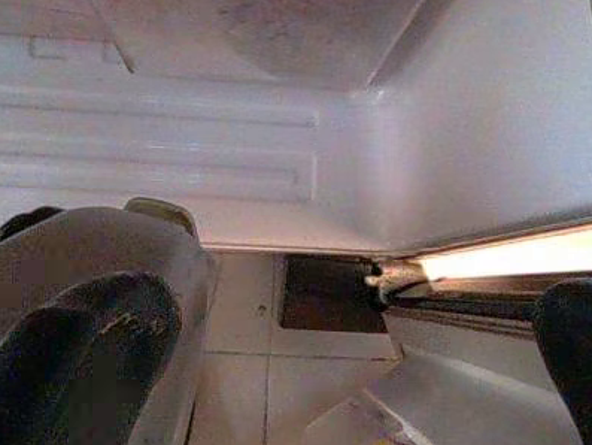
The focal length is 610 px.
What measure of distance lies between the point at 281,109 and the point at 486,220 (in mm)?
200

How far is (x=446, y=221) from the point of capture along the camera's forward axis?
35.1 cm

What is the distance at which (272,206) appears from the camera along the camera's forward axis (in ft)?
1.470

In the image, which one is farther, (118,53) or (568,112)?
(118,53)

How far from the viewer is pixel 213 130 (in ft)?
1.447

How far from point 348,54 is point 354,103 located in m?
0.063

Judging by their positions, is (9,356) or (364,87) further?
(364,87)

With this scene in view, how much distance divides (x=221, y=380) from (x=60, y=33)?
1.130 feet

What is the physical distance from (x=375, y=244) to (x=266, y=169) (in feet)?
0.320

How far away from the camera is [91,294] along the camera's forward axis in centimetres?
8.7

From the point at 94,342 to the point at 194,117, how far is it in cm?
37.8

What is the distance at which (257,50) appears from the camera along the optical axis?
1.284 feet

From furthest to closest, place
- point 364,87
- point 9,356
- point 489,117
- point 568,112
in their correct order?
point 364,87 > point 489,117 > point 568,112 > point 9,356

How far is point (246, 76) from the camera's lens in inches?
16.94

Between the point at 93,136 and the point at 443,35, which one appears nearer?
the point at 443,35

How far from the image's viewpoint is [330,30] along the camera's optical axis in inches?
14.04

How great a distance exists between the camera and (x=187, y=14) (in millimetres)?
353

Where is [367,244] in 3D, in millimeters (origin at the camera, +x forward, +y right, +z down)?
(450, 53, 16)

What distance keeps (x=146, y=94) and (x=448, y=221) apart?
0.232m

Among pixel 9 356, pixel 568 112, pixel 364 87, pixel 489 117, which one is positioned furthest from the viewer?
pixel 364 87

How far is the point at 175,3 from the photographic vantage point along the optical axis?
13.43 inches

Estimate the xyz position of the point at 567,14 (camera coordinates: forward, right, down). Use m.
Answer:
(0.200, 0.090, -0.069)

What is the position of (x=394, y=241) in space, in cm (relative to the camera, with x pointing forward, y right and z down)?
(43.1, 7.0, 1.4)
